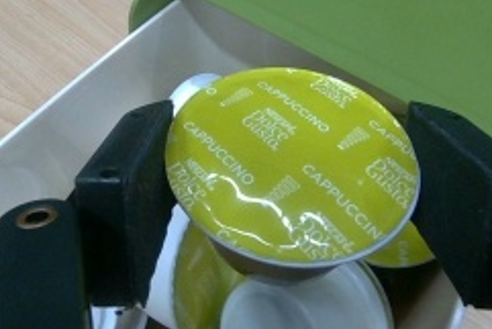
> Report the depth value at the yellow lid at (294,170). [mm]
about 79 mm
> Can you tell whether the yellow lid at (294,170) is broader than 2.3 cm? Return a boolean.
true
